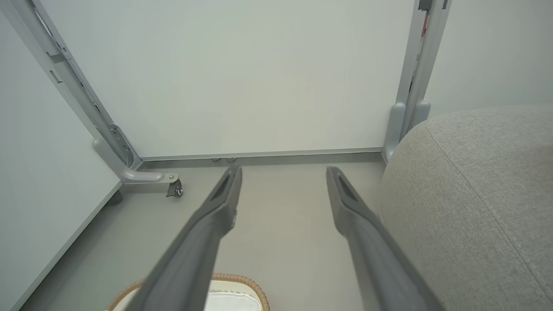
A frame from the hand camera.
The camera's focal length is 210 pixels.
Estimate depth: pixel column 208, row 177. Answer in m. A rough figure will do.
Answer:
Somewhere near 0.82 m.
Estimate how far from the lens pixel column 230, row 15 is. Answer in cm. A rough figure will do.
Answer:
51 cm or so.
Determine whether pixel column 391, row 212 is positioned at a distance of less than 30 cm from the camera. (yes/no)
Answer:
no
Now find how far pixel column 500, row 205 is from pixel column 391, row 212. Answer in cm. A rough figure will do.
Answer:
Approximately 20 cm.
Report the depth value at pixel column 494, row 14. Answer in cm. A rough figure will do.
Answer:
I'd estimate 45 cm.
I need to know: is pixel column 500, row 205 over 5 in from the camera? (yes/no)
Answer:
yes
